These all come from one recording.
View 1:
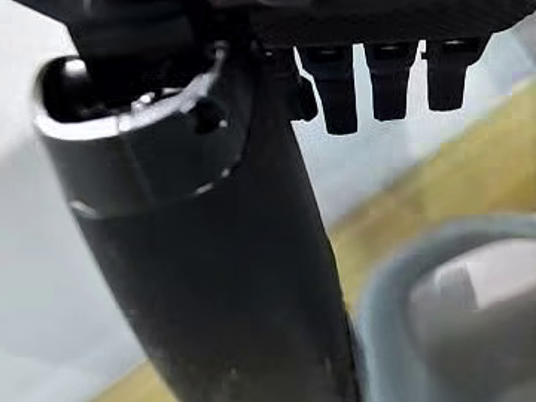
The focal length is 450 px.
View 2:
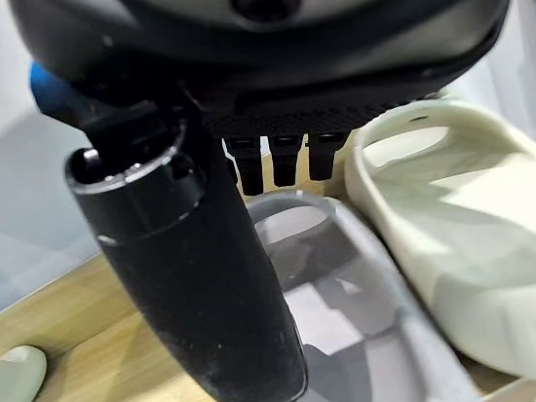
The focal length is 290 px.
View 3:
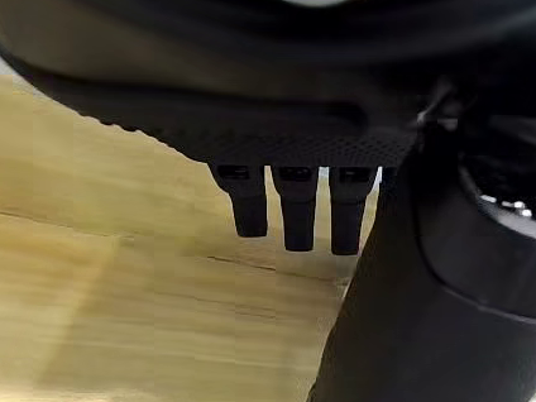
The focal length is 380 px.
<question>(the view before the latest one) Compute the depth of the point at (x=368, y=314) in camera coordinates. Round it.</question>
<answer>Roughly 7 in from the viewpoint.</answer>
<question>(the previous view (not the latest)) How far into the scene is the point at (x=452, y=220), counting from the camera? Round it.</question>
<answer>About 6 in from the camera.</answer>
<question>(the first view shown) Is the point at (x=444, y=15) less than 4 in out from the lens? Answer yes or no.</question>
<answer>Yes</answer>
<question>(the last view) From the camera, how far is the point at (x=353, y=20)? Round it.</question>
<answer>2 in from the camera.</answer>
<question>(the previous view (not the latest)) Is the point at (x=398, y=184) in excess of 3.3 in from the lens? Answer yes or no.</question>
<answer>Yes</answer>
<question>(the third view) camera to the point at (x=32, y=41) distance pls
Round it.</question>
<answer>2 in, roughly.</answer>
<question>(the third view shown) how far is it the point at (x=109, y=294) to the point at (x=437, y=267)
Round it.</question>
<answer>Roughly 8 in.</answer>
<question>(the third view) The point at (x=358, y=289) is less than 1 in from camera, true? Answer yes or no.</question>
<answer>No</answer>
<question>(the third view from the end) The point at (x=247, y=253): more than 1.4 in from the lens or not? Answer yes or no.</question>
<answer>Yes</answer>
